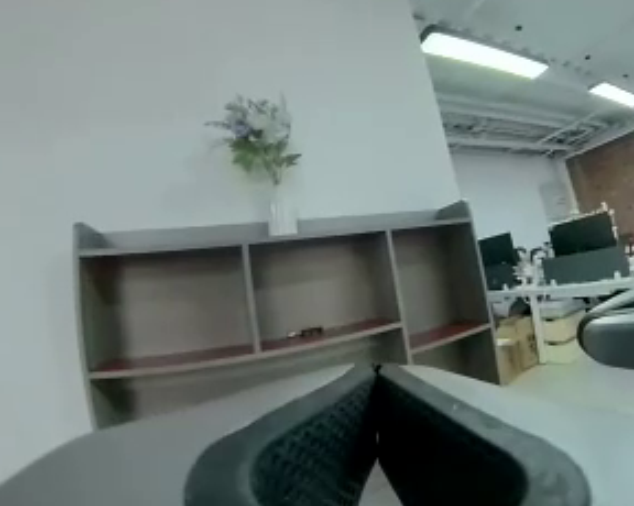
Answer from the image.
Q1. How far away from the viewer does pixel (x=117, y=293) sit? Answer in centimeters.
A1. 75.8 cm

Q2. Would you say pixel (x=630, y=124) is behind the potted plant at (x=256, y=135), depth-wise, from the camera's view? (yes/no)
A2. yes

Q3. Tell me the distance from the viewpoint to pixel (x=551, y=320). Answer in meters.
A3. 3.170 m

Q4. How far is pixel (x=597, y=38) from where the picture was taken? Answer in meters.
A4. 2.327 m

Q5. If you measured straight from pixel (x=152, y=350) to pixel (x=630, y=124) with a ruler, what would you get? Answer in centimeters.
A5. 666.4 cm

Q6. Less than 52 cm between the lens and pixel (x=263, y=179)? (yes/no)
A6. no

